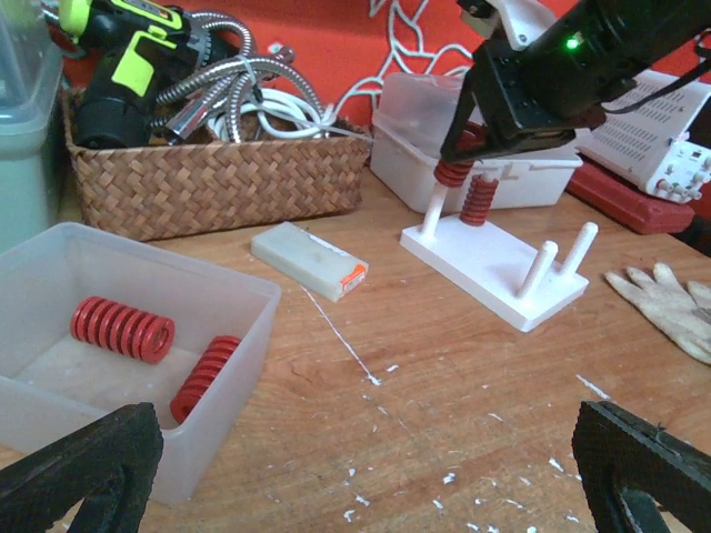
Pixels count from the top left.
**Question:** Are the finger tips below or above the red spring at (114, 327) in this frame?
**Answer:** In the frame, the finger tips are below the red spring at (114, 327).

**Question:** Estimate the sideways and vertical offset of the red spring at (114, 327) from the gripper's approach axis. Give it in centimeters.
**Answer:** Go 15.1 cm left and 6.9 cm down.

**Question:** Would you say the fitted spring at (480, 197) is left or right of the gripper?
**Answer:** right

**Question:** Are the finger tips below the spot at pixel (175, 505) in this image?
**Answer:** No.

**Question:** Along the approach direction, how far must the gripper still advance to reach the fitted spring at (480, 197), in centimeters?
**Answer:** Roughly 39.0 cm.

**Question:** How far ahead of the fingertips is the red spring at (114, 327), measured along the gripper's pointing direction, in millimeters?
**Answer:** I'd say 145 mm.

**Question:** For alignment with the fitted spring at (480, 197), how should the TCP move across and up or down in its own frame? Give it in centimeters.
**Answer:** Move 12.3 cm right and 5.8 cm down.

